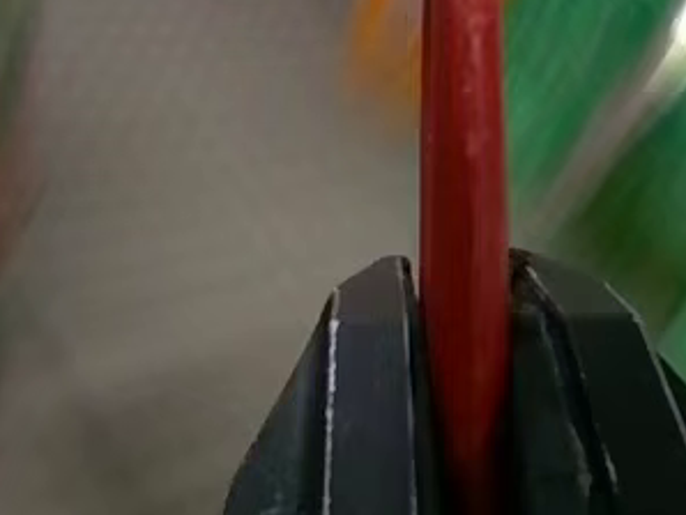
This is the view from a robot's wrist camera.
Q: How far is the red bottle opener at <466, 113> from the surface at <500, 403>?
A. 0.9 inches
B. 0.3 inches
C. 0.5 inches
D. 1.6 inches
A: A
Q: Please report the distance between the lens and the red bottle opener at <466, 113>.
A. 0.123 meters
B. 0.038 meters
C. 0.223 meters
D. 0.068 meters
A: D
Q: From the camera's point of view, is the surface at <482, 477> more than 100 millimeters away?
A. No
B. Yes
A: A
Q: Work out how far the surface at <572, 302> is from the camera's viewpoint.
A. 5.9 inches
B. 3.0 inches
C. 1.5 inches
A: B
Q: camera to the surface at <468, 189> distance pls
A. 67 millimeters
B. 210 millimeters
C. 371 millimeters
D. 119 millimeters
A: A
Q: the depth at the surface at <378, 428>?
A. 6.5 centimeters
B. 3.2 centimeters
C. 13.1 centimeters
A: A
